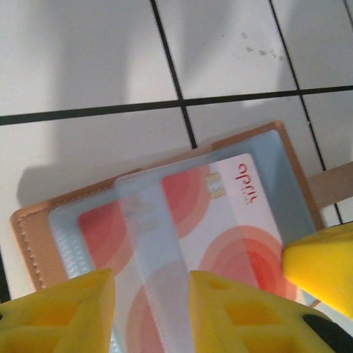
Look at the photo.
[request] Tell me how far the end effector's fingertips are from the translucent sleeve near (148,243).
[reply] 2.5 centimetres
